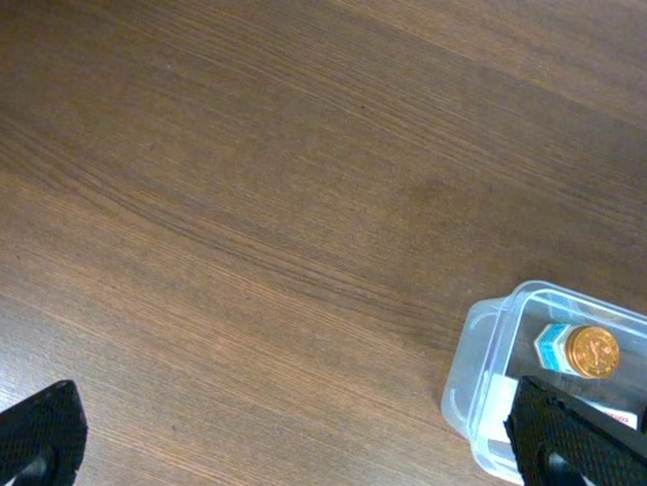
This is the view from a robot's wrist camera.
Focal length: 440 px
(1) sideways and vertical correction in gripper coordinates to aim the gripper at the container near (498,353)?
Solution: The sideways and vertical offset from the gripper's axis to the container near (498,353) is 13.3 cm to the right and 12.3 cm down.
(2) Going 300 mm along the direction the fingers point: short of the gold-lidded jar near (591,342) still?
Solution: no
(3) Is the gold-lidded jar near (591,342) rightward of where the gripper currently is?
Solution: yes
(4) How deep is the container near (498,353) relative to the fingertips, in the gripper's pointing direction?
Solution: About 16.4 cm.
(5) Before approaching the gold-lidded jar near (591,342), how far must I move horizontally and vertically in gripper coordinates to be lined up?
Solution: The sideways and vertical offset from the gripper's axis to the gold-lidded jar near (591,342) is 22.5 cm to the right and 14.5 cm down.
